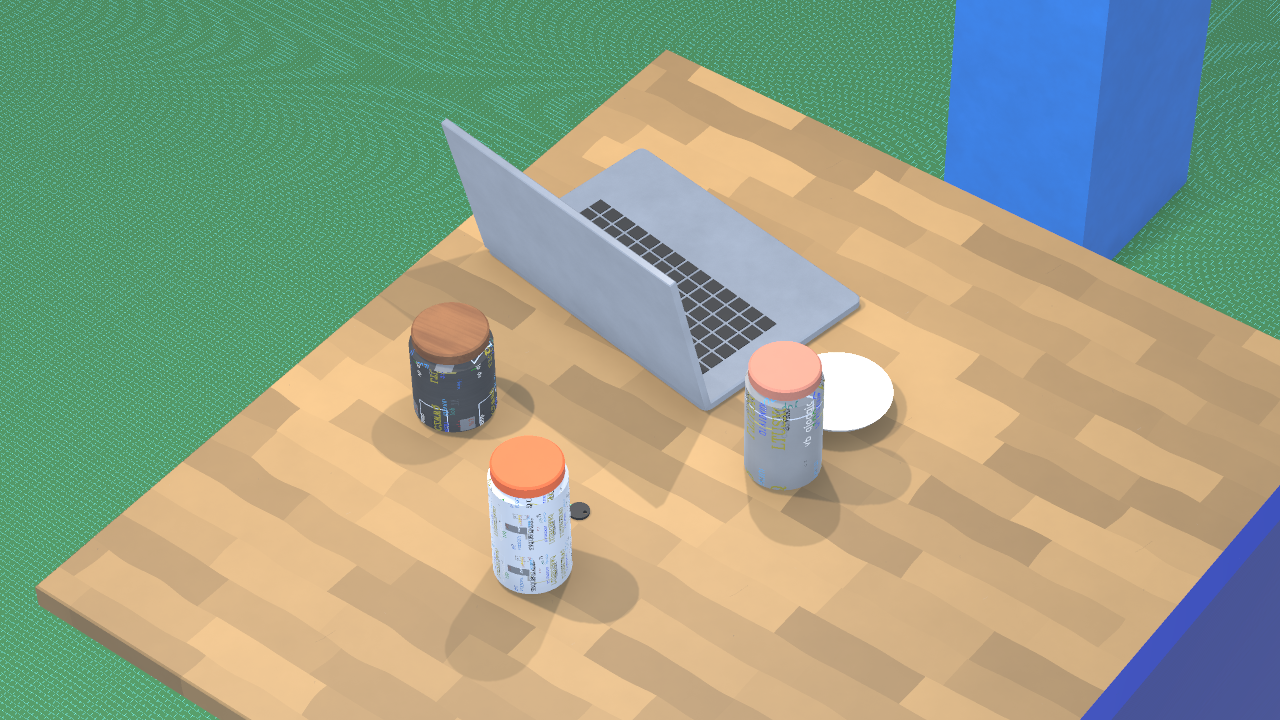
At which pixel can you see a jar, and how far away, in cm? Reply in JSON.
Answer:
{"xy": [530, 515], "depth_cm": 305.4}

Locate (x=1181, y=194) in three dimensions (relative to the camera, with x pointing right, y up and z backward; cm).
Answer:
(78.3, 23.9, -480.2)

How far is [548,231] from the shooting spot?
328.9 cm

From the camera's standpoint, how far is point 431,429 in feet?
10.809

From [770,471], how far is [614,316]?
0.239 meters

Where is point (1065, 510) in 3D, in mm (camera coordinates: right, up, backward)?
(411, -145, -3206)

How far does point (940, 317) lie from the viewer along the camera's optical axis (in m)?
3.399

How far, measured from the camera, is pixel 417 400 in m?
3.280

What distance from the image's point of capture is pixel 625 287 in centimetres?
323.1

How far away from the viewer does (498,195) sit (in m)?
3.328

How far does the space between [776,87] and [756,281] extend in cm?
159.7

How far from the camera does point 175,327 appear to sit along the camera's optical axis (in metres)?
4.632

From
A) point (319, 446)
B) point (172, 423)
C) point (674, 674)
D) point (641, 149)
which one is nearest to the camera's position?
point (674, 674)

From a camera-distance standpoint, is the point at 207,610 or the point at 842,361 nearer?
the point at 207,610

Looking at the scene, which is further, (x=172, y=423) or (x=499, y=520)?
(x=172, y=423)

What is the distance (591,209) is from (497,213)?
0.166 metres

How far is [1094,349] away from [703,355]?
397 mm

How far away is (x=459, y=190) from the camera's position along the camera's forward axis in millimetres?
4828
